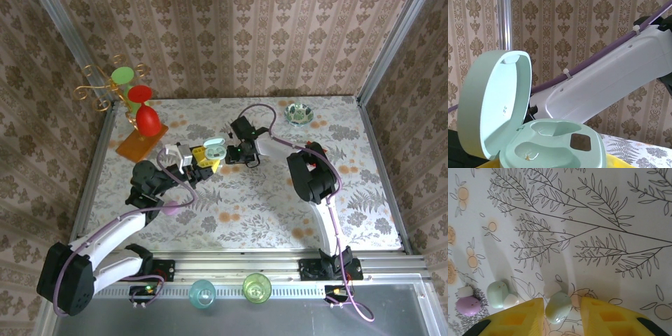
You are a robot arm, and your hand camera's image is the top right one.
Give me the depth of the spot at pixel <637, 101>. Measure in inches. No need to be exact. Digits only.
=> 28
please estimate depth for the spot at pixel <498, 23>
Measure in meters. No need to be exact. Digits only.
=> 0.83
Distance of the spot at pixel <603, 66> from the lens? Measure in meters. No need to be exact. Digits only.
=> 0.24
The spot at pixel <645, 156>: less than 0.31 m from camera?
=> No
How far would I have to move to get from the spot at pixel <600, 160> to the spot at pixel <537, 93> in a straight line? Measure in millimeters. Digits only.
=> 202
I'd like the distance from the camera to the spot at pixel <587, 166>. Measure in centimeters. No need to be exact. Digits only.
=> 7
